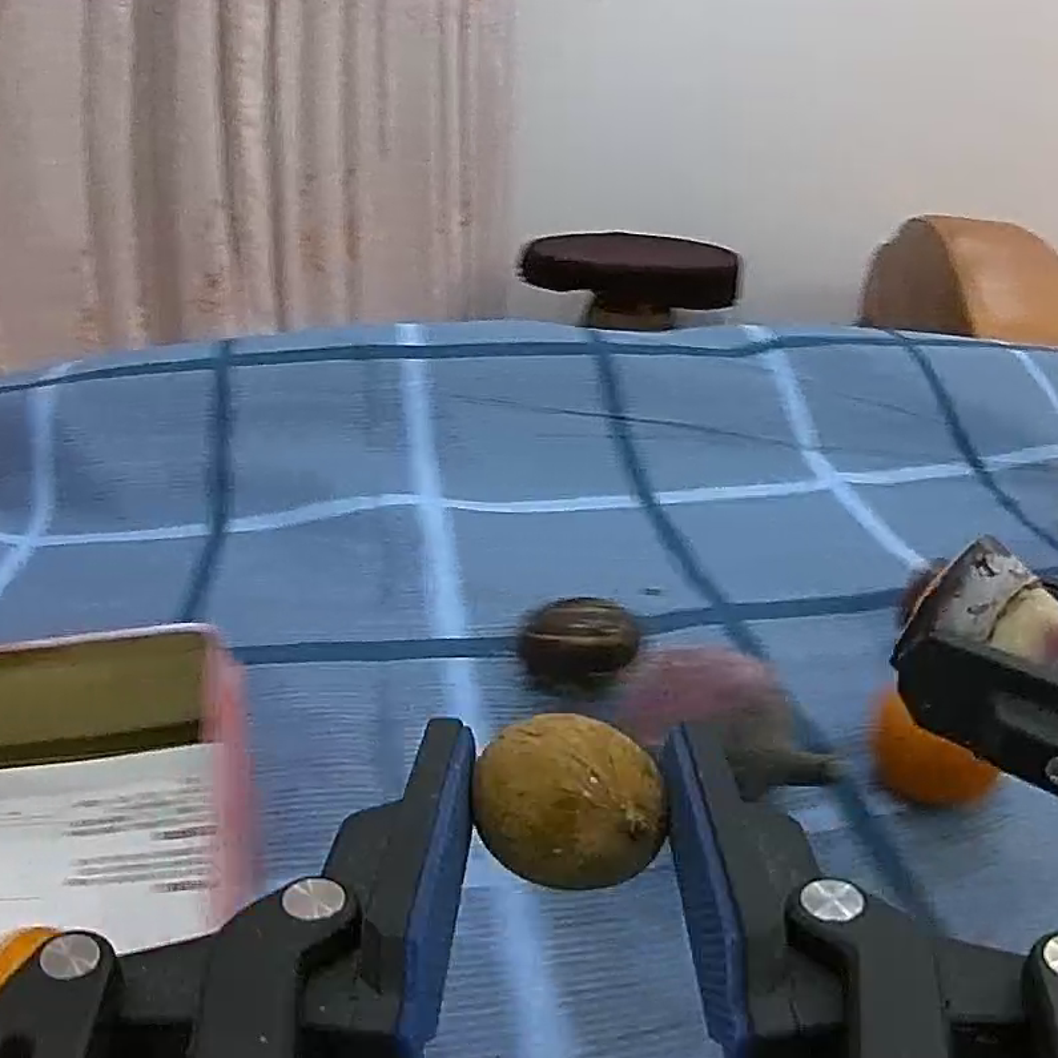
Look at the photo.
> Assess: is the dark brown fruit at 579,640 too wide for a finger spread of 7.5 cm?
No
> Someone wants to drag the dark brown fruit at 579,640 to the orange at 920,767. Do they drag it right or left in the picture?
right
